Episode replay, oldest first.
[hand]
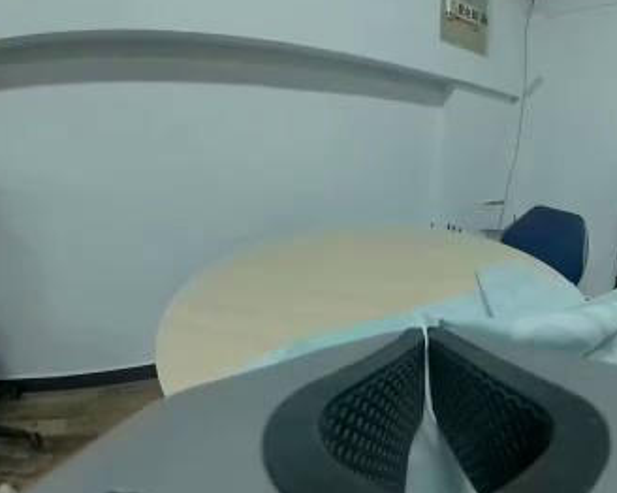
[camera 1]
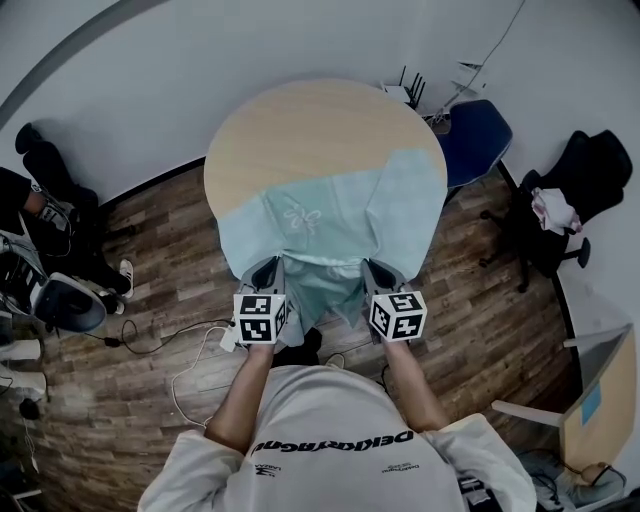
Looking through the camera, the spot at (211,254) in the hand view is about 51.8 inches away.
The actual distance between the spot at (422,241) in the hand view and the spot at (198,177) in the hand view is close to 36.1 inches.
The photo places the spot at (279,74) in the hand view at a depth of 44.6 inches.
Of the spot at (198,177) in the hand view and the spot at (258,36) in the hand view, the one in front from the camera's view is the spot at (258,36) in the hand view.
